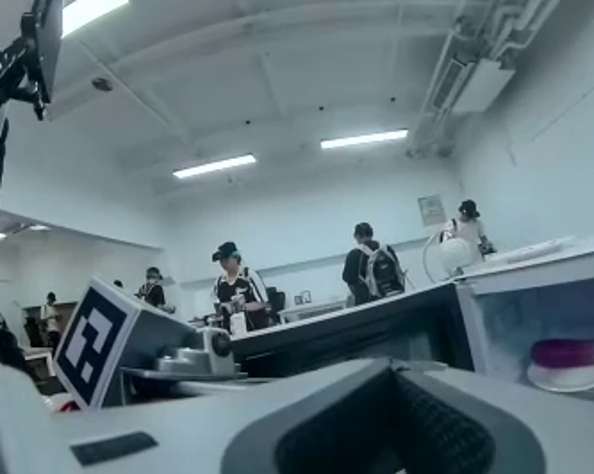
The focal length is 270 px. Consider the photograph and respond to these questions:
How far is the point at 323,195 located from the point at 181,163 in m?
2.415

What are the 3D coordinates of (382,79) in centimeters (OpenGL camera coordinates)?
(96.2, 199.7, -296.5)

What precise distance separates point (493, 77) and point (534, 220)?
183.5cm

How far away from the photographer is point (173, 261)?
497.8cm

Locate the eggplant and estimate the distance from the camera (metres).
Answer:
(591, 353), 0.216 metres

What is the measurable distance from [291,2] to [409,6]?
111.6cm

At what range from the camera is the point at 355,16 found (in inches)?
84.78

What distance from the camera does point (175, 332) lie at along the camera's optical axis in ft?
0.535

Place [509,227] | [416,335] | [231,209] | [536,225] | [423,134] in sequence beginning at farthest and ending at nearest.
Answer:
[231,209] → [423,134] → [509,227] → [536,225] → [416,335]

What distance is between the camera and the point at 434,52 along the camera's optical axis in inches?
96.64

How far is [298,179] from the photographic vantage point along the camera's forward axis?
4.725 m

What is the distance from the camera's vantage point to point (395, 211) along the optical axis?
4.368 metres

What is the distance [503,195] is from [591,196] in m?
1.537

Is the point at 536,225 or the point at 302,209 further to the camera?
the point at 302,209

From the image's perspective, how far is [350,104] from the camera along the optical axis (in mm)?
3442

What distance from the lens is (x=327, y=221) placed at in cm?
453.6

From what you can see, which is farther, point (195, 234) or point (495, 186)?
point (195, 234)

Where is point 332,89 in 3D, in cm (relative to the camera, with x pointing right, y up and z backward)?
(36.2, 186.2, -317.6)
